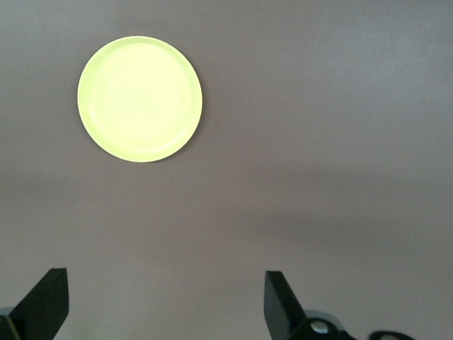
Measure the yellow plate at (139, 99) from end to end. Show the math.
Real span ~ 18.7 cm
Edge pixels: (139, 36), (139, 161)
Span in pixels = 161 - 36 = 125 px
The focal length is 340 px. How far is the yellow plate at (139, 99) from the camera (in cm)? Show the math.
Depth = focal length * real span / span in pixels = 340 * 18.7 / 125 = 50.9 cm
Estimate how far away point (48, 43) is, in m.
0.497
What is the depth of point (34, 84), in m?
0.510
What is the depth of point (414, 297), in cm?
58.1
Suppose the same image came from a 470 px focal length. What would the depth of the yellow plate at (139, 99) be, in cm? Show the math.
Depth = focal length * real span / span in pixels = 470 * 18.7 / 125 = 70.3 cm
